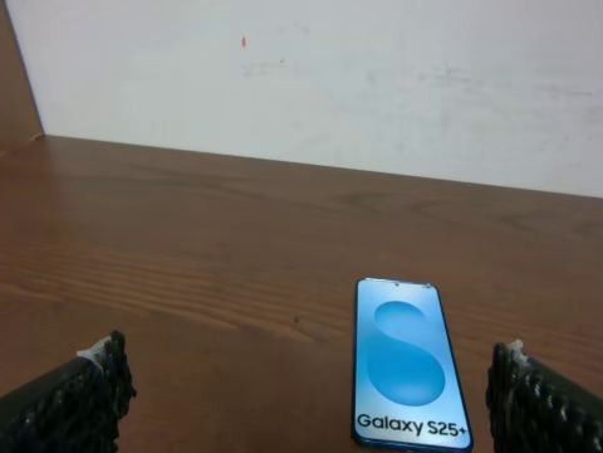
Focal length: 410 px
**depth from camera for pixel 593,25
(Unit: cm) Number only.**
47

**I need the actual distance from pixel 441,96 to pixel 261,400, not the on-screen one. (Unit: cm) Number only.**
45

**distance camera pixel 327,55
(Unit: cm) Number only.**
54

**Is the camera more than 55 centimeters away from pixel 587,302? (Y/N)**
N.

